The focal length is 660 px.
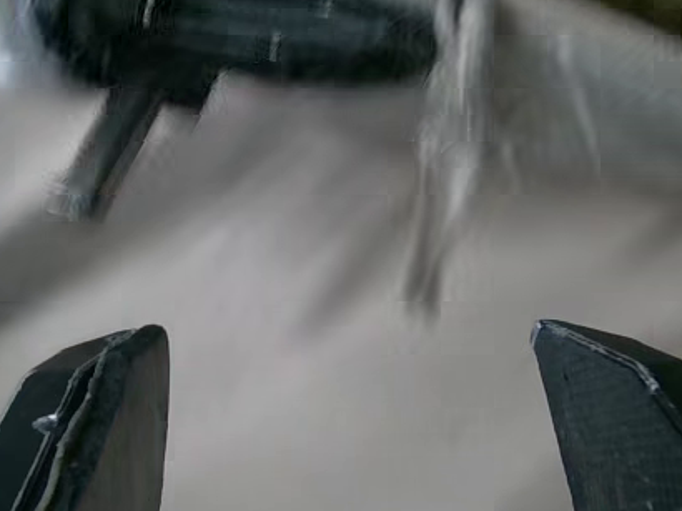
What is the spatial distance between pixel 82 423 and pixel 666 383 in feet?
0.21

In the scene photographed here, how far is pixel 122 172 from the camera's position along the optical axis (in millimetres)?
179

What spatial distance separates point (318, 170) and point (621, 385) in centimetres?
17.2

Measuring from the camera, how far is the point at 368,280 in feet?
0.68

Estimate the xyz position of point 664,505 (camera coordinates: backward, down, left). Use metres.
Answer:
(-0.072, 0.026, -0.034)

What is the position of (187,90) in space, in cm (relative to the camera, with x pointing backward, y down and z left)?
(-17.4, -4.4, 4.1)

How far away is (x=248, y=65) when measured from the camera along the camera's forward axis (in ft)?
0.55

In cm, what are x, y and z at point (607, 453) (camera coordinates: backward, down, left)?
(-8.3, 2.4, -3.3)

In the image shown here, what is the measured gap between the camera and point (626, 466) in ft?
0.26

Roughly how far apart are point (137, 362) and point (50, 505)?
0.075 feet

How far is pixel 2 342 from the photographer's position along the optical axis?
0.26 metres

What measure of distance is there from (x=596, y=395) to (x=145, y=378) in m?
0.06

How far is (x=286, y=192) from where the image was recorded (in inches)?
9.53

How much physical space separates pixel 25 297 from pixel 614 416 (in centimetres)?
25.1

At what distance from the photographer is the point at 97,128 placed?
0.578 ft

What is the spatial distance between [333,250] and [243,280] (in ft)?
0.11

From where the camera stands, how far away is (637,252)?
171mm

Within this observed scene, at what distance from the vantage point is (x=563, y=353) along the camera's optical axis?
0.10 meters
